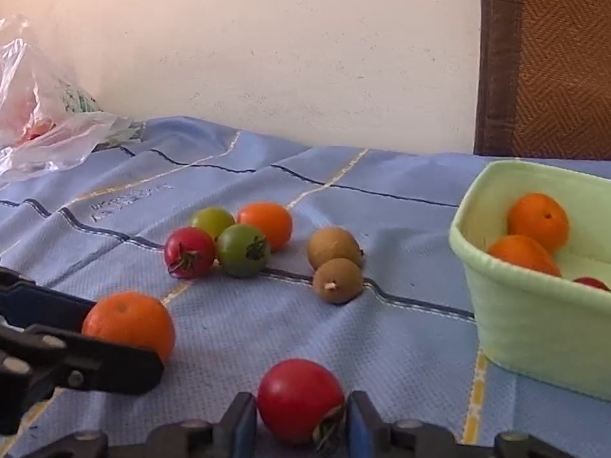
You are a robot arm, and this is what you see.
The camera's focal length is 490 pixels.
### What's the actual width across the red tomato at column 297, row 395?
Around 25 mm, I'd say.

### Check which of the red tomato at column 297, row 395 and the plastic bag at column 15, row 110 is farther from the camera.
Probably the plastic bag.

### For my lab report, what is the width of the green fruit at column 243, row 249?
Approximately 28 mm.

